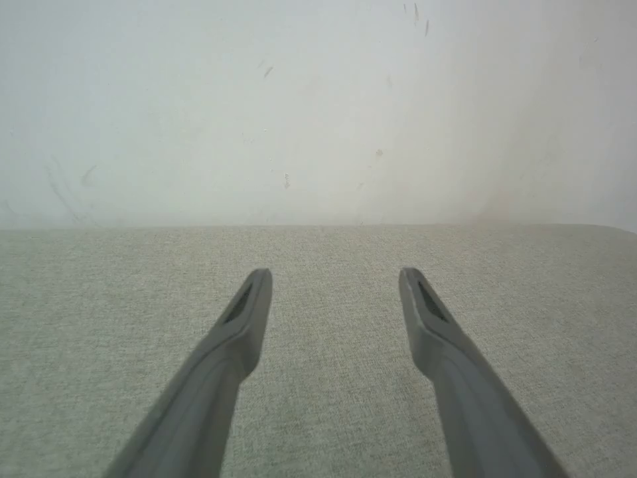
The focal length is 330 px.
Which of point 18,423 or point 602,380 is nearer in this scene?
point 18,423

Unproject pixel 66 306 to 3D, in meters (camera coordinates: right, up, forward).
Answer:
(-0.147, -0.039, 0.199)

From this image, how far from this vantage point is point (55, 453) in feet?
0.42

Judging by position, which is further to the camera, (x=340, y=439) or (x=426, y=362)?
(x=340, y=439)

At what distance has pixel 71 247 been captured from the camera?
25.6cm

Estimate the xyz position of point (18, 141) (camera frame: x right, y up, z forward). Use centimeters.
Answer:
(-31.2, 10.2, 34.9)

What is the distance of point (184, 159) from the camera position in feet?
1.29

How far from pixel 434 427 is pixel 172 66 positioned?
15.02 inches

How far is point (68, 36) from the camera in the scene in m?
0.30

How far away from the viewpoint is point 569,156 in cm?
51.8

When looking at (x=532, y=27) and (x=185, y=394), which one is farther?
(x=532, y=27)

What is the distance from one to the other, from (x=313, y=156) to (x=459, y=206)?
0.27 meters

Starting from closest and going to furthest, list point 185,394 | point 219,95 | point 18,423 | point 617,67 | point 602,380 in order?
point 185,394 → point 18,423 → point 602,380 → point 219,95 → point 617,67

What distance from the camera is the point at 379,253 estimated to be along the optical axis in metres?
0.27

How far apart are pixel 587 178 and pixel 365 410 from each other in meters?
0.66

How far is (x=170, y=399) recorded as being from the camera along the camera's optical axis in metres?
0.06

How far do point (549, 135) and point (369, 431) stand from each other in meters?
0.55

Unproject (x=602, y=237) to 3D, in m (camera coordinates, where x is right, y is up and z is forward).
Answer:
(0.346, 0.001, 0.360)

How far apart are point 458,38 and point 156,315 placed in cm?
42.7

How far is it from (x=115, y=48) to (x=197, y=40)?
0.08 meters

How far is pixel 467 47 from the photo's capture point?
37.8 centimetres

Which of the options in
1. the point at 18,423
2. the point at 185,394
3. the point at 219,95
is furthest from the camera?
the point at 219,95

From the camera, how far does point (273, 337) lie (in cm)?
18.8
